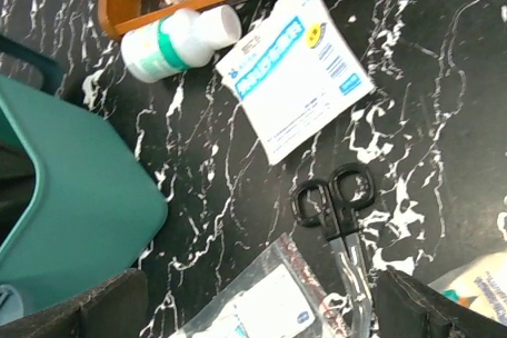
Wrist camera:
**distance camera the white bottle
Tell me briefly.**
The depth is 34.4 centimeters.

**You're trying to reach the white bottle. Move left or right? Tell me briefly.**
My answer: left.

